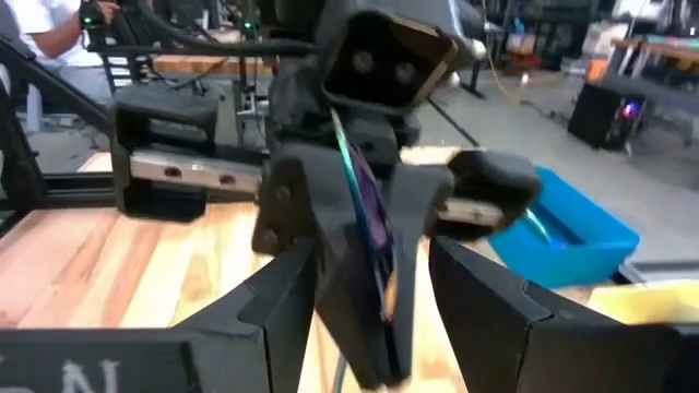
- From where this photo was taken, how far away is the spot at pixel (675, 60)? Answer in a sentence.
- The spot at pixel (675, 60) appears at a camera distance of 2819 millimeters.
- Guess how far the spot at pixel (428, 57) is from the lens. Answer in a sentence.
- Measured from the camera, the spot at pixel (428, 57) is 135 millimeters away.
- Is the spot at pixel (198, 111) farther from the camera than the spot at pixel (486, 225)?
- no
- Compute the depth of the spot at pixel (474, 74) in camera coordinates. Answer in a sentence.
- Looking through the camera, the spot at pixel (474, 74) is about 4542 millimeters away.
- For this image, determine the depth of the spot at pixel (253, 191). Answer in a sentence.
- The camera sees the spot at pixel (253, 191) at a depth of 148 millimeters.
